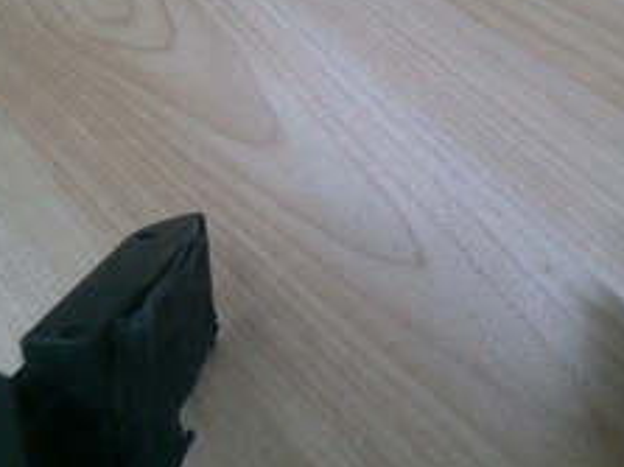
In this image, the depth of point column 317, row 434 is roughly 0.10 metres.
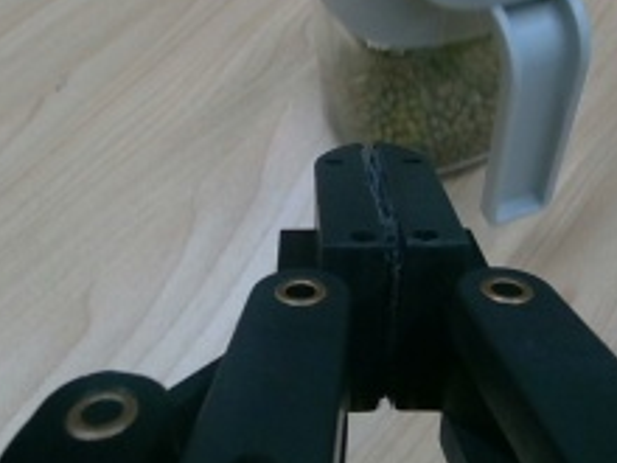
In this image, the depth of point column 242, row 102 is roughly 0.26 metres.
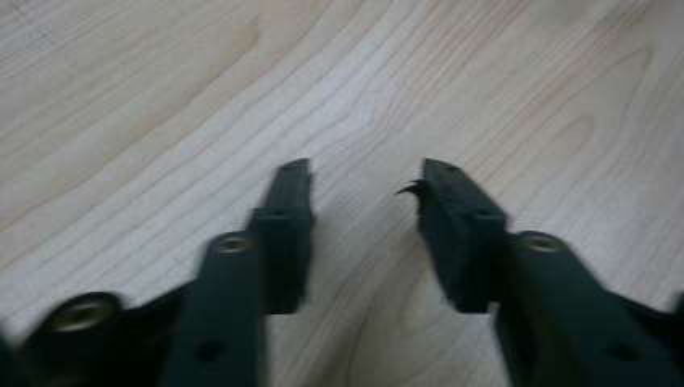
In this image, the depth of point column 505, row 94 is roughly 0.14 metres.
